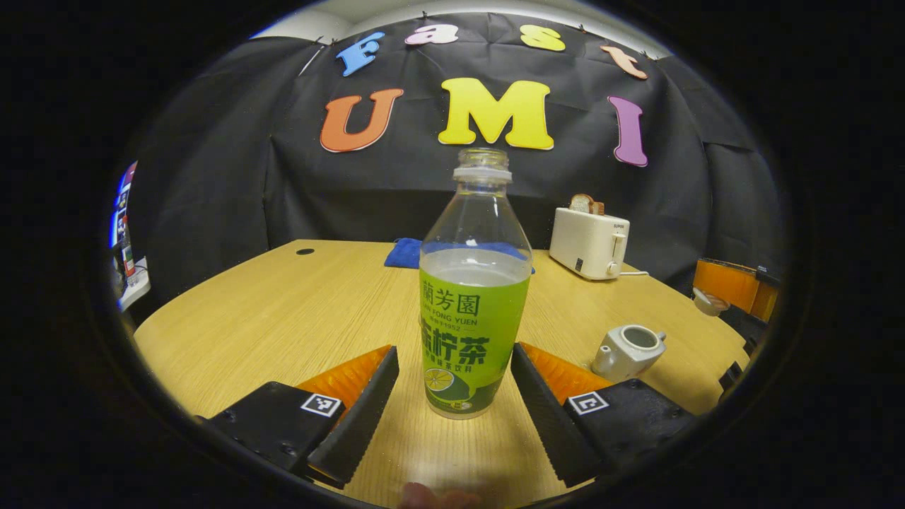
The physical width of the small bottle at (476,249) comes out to 52 mm.
